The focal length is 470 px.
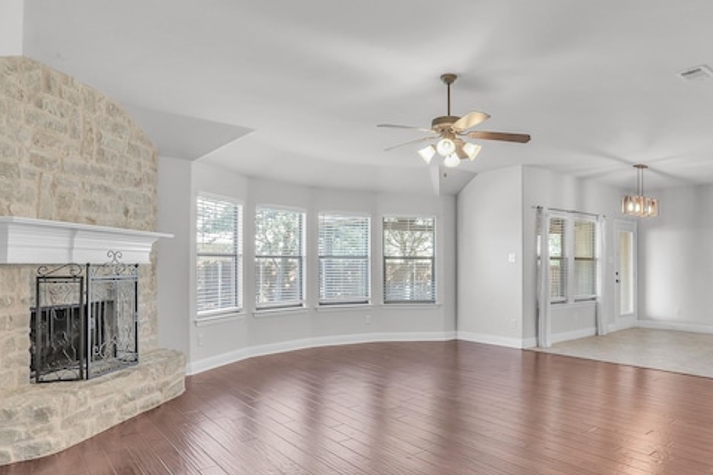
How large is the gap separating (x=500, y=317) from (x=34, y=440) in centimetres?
582

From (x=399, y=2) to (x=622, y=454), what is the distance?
3.17m

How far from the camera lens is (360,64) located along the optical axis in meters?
3.52

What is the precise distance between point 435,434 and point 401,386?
1.41 m

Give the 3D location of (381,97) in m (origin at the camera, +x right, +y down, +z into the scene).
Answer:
(0.23, -1.20, 4.16)

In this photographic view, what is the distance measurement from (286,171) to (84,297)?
3122 mm

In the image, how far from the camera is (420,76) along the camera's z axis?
3.67 meters

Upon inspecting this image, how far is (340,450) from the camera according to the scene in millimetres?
3197

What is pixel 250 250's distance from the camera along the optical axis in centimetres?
651

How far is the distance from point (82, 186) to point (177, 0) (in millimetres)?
2142

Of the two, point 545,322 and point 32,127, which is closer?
point 32,127

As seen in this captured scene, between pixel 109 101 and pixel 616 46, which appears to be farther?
pixel 109 101

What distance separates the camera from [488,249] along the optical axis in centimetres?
736

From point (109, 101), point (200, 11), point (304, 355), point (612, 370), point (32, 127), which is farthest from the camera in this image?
point (304, 355)

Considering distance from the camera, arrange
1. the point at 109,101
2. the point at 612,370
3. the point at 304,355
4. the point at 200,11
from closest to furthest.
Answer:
1. the point at 200,11
2. the point at 109,101
3. the point at 612,370
4. the point at 304,355

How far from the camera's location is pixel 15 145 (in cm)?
372

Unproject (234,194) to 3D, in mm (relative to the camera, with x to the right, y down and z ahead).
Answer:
(-1538, -539, 6265)

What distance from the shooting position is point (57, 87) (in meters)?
4.06

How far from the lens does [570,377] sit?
5.08 m

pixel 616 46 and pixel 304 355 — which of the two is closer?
pixel 616 46

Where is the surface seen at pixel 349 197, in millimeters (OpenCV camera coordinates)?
(-92, -618, 7507)

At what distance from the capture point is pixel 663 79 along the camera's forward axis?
11.8 ft

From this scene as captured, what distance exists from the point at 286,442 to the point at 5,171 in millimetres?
2786
